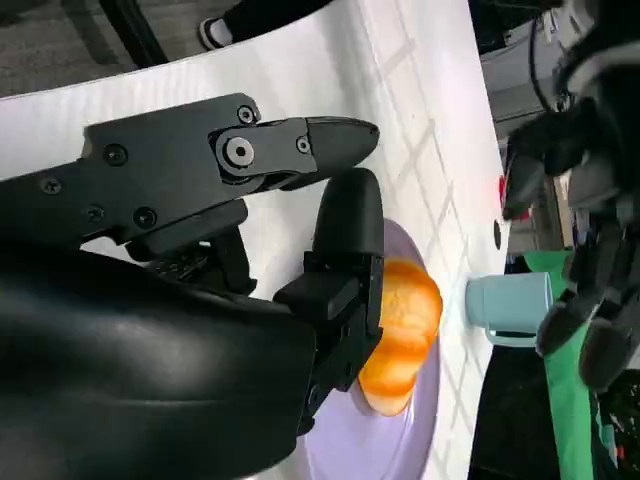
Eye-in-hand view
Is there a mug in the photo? Yes, there is a light blue mug.
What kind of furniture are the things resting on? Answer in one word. Table
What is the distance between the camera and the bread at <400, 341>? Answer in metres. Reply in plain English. Estimated at 0.287 m.
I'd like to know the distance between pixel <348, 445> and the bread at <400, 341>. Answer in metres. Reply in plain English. Approximately 0.084 m.
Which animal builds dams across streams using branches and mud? Beavers build dams across streams using branches and mud.
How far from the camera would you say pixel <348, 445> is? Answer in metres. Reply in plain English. Roughly 0.280 m.
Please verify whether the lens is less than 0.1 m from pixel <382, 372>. no
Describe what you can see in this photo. Black robot fingers reach in from the left, in front of a purple plate holding an orange-brown piece of bread. The plate and a light blue mug are on a white surface. Another dark robotic hand is blurred on the right, and part of a person's shoe shows at the top.
